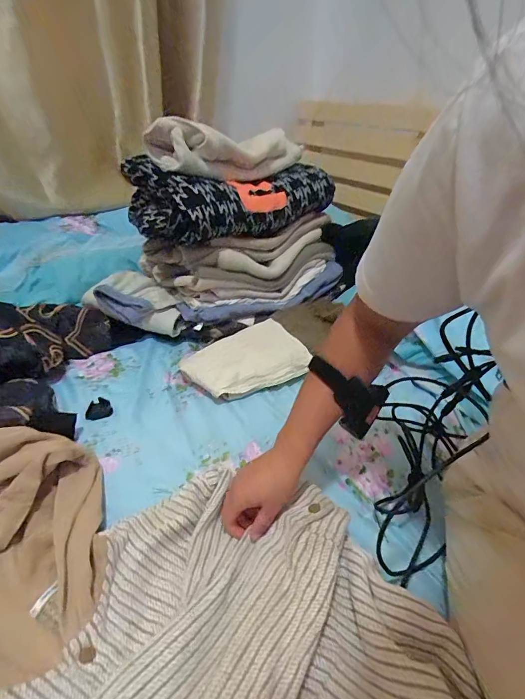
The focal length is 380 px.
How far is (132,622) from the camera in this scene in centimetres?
38.2

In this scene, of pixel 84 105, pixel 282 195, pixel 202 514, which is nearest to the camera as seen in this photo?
pixel 202 514

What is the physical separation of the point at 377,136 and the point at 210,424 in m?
1.116

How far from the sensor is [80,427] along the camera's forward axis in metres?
0.593

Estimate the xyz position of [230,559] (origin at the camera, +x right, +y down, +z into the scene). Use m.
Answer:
(-0.035, 0.232, 0.418)

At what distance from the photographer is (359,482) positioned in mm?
529

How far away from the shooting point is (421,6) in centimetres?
119.9

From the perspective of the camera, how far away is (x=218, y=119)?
133.6 centimetres

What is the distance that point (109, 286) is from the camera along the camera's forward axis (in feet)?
2.481

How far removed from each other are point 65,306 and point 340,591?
26.82 inches

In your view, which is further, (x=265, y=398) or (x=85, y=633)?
(x=265, y=398)

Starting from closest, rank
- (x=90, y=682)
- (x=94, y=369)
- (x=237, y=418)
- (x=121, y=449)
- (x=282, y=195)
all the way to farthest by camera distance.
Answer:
(x=90, y=682) → (x=121, y=449) → (x=237, y=418) → (x=94, y=369) → (x=282, y=195)

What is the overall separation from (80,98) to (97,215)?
0.253m

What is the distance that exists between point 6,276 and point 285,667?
0.791 m

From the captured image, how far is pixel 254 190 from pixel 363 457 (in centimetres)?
53.4

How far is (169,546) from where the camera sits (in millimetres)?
440

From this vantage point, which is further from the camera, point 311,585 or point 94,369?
point 94,369

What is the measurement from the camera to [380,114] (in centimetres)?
117.4

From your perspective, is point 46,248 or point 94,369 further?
point 46,248

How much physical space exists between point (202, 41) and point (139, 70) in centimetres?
18.7

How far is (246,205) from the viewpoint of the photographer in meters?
0.708

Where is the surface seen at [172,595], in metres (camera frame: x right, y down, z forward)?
(-0.095, 0.262, 0.403)

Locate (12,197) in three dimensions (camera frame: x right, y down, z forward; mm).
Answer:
(-679, -413, 1028)
